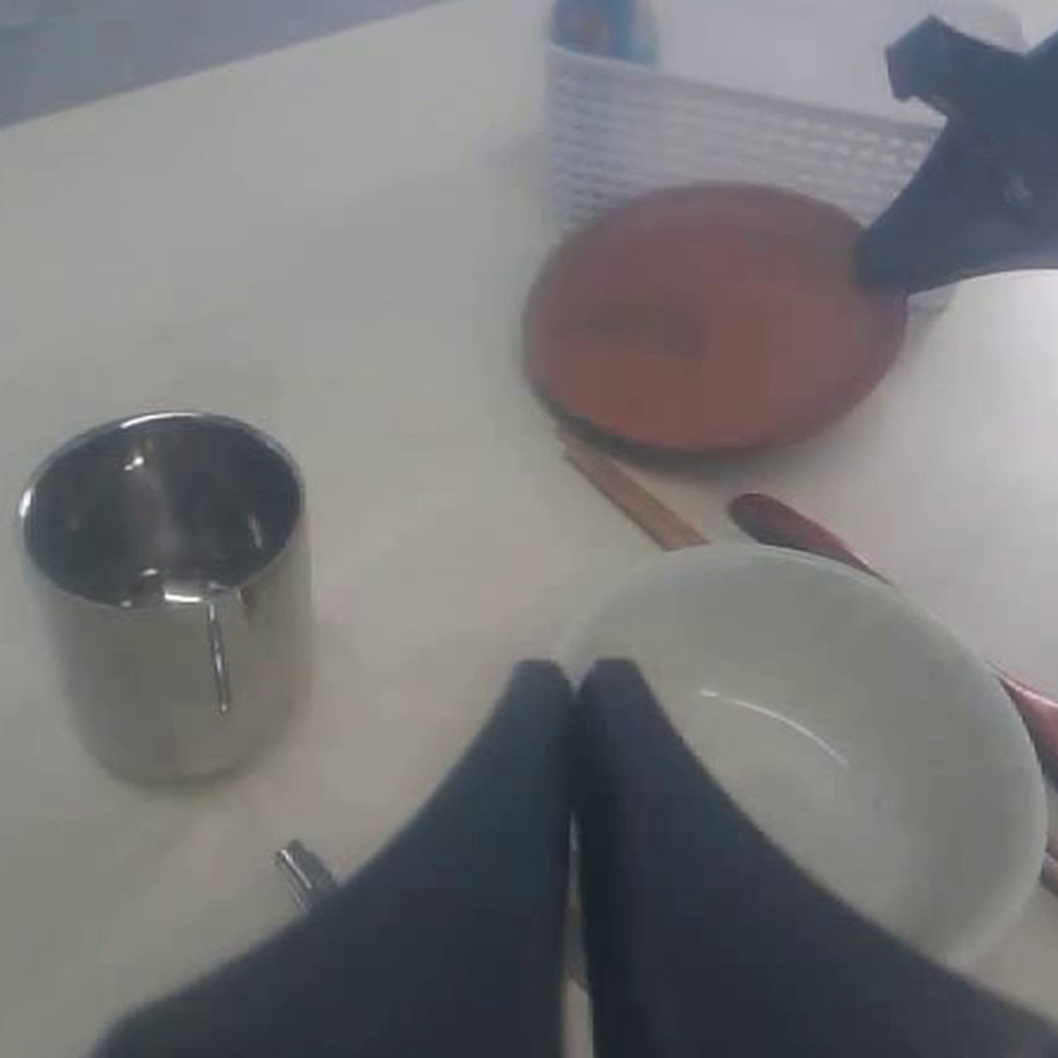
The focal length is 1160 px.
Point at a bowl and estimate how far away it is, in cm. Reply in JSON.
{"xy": [823, 702], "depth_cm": 35.3}
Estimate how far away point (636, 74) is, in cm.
48.2
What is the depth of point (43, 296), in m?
0.466
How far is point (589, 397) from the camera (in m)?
0.453
